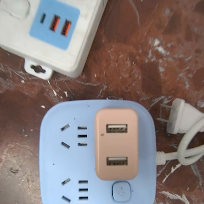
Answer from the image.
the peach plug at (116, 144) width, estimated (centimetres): 2.5
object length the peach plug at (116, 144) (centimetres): 4.0
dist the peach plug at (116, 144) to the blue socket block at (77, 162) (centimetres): 5.7
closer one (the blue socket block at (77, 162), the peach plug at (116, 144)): peach plug
